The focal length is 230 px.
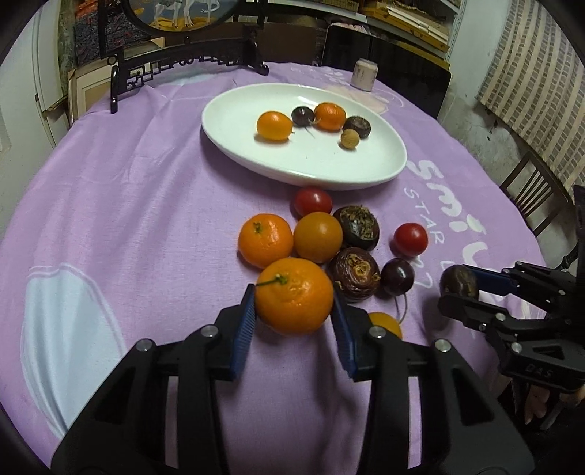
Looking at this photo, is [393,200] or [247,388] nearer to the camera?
[247,388]

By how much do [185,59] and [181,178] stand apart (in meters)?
0.425

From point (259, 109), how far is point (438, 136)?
0.391 meters

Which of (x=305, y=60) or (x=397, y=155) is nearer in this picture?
(x=397, y=155)

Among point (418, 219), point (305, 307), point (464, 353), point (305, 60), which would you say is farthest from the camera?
point (305, 60)

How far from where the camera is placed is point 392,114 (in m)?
0.410

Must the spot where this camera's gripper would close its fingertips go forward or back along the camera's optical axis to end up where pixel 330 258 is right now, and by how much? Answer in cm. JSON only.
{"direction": "forward", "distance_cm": 2.5}

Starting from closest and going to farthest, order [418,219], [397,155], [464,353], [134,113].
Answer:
[464,353]
[418,219]
[397,155]
[134,113]

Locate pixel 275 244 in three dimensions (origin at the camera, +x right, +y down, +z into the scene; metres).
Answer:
(-0.010, 0.008, 0.143)

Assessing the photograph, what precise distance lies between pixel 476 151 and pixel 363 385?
5.664ft

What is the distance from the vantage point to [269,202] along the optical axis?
0.650ft

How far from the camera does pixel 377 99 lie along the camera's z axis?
1.528 ft

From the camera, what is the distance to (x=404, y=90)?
112.0cm

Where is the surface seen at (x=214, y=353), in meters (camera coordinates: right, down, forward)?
(-0.027, 0.043, 0.067)

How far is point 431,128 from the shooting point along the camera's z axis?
41.2cm

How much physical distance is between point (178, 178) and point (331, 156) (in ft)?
0.551

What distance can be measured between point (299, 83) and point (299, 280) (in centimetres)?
49.8

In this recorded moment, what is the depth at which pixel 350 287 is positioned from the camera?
142 mm

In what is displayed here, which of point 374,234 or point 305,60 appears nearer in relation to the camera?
point 374,234

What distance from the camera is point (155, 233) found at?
15.2cm

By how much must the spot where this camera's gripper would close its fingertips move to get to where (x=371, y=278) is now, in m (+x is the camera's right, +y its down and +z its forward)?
(0.055, -0.002, 0.016)

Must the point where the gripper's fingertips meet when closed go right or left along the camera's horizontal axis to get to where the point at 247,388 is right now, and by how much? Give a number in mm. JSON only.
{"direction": "left", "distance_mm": 26}

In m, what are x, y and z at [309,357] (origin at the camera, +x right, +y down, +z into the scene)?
(0.011, 0.078, 0.123)

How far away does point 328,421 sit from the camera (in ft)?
0.319

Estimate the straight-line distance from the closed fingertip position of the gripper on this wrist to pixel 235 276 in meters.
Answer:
0.043

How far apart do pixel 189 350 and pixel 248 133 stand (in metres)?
0.245

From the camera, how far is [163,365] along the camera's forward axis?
0.197 feet
